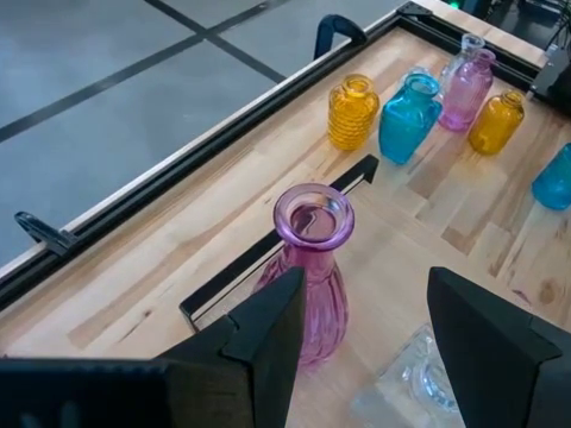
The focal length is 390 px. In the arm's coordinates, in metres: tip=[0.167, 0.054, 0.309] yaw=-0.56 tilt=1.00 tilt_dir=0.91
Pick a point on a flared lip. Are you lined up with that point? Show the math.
Flared lip: at (326, 244)
Spot straight below the gripper: (315, 408)
Offset right in the picture ≈ -0.009 m, after correcting for the viewing angle (in raw pixels, the point is right of the landing spot)
Offset up in the picture ≈ 0.038 m
Picture right, in the arm's axes = (cos(yaw), sin(yaw)) = (cos(-0.56), sin(-0.56)) = (0.847, -0.531)
Picture up, in the arm's axes = (-sin(yaw), cos(yaw)) = (0.531, 0.847)
Move = offset right × picture right + offset up × picture up = -0.009 × (0.847, -0.531) + 0.038 × (0.531, 0.847) = (0.013, 0.037) m
New position = tip + move = (0.167, 0.054) + (0.013, 0.037) = (0.180, 0.091) m
Distance to move = √(0.013² + 0.037²) = 0.039 m
Lined up (within 0.02 m)? 0.039 ≥ 0.02, so no
